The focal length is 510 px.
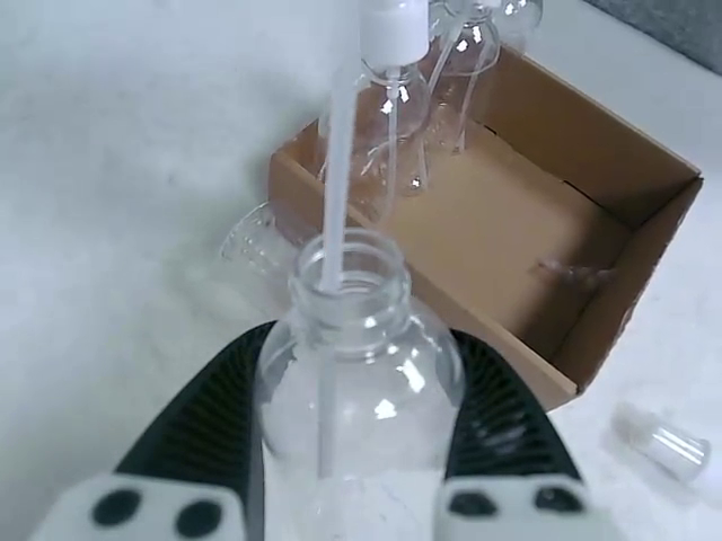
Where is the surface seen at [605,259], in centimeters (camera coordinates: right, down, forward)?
(13.0, -0.6, 28.5)

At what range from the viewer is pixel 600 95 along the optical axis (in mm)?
367

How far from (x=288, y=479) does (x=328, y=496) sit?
17mm

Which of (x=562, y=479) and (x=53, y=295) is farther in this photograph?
(x=53, y=295)

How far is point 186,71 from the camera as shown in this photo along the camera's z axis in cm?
30.1

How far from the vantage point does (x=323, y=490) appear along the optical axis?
0.663 ft

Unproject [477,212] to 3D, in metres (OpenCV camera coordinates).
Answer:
(0.060, -0.033, 0.287)

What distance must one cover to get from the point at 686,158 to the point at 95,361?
375mm

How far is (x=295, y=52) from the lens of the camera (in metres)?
0.328

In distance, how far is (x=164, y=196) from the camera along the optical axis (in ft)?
0.836

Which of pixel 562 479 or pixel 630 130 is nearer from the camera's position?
pixel 562 479

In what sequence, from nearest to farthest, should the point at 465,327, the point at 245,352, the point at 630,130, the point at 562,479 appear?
1. the point at 562,479
2. the point at 245,352
3. the point at 465,327
4. the point at 630,130

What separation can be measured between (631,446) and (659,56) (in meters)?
0.317

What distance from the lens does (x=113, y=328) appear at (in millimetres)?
219

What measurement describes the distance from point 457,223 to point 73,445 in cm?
20.5

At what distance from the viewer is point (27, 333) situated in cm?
21.2

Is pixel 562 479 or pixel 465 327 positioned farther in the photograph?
pixel 465 327

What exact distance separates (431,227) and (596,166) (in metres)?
0.102

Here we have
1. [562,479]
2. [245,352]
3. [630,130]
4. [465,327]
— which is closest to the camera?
[562,479]

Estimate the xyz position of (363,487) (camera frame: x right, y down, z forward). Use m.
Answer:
(-0.003, 0.088, 0.206)

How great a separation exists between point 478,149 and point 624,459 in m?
0.185

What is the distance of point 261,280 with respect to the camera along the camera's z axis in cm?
24.3

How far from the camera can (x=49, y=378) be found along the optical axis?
20.6 cm
